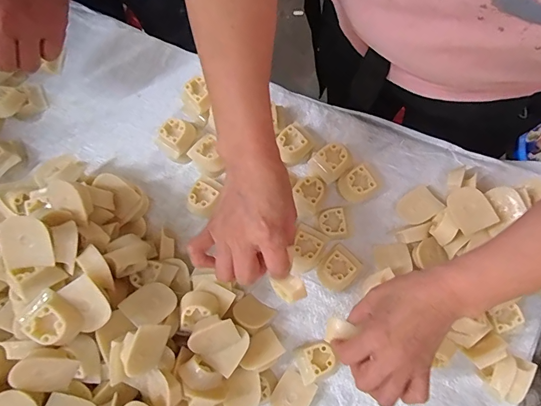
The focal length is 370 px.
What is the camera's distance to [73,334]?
0.331 meters

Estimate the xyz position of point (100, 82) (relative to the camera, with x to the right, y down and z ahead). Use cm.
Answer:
(-21.9, -15.4, 51.5)

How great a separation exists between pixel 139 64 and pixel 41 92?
5.13 inches

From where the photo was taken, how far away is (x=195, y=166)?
1.545ft

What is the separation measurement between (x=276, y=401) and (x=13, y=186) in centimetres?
35.8

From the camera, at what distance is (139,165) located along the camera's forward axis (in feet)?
1.584

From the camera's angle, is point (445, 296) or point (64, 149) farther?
point (64, 149)

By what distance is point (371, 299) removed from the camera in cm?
32.3

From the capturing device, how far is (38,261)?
1.115ft

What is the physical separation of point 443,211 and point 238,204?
0.727 feet

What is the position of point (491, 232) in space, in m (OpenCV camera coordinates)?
(0.225, 0.030, 0.354)

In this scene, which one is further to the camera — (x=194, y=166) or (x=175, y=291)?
(x=194, y=166)

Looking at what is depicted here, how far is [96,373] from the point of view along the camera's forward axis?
348mm

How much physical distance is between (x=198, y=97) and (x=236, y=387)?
332 mm

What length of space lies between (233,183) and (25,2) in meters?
0.269

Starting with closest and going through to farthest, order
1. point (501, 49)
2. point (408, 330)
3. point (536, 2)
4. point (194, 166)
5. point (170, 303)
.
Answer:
1. point (536, 2)
2. point (501, 49)
3. point (408, 330)
4. point (170, 303)
5. point (194, 166)

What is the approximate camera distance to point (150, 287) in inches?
14.68

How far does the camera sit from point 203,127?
19.22 inches

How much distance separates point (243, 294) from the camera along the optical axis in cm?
41.5

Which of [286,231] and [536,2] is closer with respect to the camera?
[536,2]

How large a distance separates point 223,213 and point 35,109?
1.126ft

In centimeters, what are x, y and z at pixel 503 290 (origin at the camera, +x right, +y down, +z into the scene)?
(17.9, 6.8, 26.3)

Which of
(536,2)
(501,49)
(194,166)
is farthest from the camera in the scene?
(194,166)
